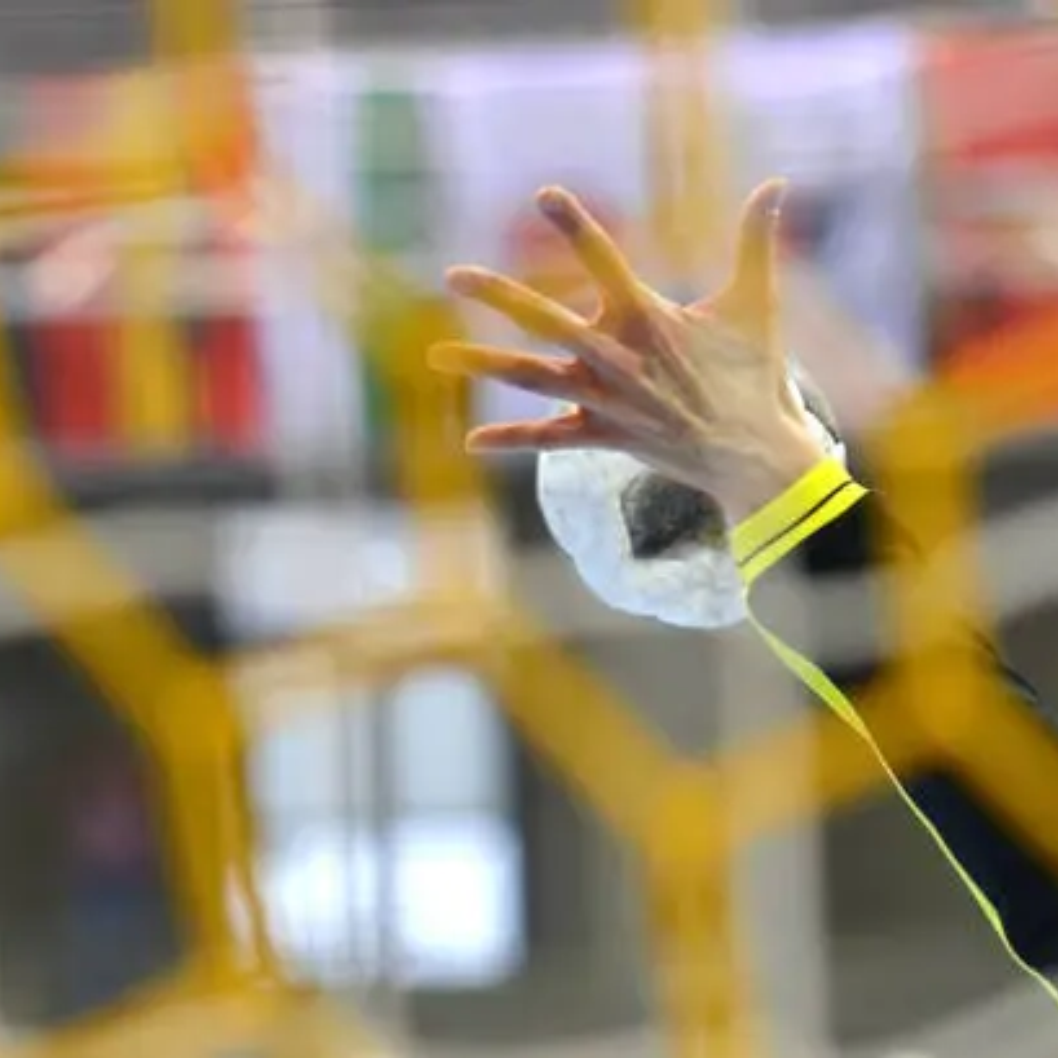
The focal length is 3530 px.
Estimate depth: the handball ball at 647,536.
Approx. 1.870 m
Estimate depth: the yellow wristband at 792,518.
Approx. 1.778 m
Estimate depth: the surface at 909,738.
Approx. 2.081 m
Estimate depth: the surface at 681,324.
Approx. 1.765 m
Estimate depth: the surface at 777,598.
Approx. 1.850 m
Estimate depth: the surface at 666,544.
Approx. 1.869 m
